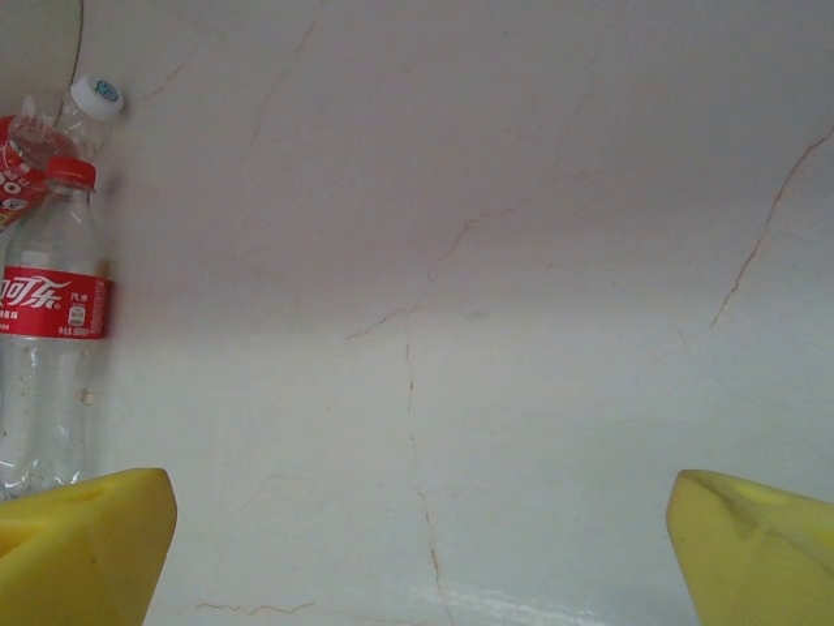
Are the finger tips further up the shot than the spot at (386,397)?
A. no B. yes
A
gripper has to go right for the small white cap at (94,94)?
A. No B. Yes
A
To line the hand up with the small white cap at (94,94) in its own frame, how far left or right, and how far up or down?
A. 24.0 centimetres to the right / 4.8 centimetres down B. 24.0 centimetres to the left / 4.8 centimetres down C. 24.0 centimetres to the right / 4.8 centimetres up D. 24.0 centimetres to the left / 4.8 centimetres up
D
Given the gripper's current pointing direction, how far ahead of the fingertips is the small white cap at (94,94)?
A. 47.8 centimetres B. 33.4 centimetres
B
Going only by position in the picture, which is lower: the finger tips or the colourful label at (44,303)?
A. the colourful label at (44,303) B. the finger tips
B
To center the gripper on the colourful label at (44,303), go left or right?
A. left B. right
A
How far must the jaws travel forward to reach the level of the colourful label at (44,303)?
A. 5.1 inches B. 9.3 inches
B
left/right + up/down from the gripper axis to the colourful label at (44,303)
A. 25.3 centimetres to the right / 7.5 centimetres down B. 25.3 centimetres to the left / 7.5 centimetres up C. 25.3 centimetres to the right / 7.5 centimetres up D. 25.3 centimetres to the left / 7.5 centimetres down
D
